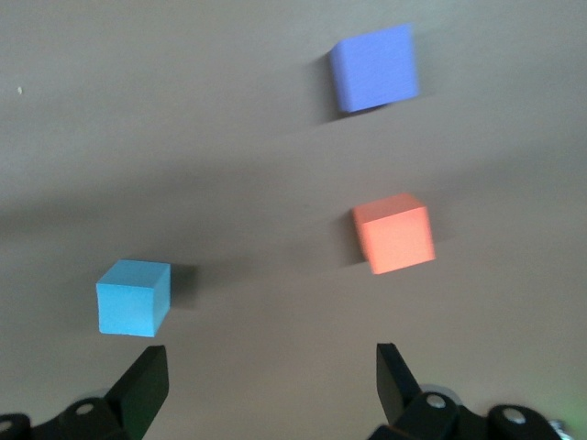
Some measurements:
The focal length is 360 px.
Compute the depth of the surface at x=332, y=253 in camera coordinates. A rough figure will do.
=> The surface at x=332, y=253 lies at roughly 424 millimeters from the camera.
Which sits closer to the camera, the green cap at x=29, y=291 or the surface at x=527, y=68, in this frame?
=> I don't see the green cap anywhere in the frame.
Find a purple block. Give the pixel, then the depth in millimeters.
=> x=373, y=67, 299 millimeters
Camera distance of the surface at x=58, y=67? A rough figure will do.
=> The surface at x=58, y=67 has a depth from the camera of 346 millimeters.
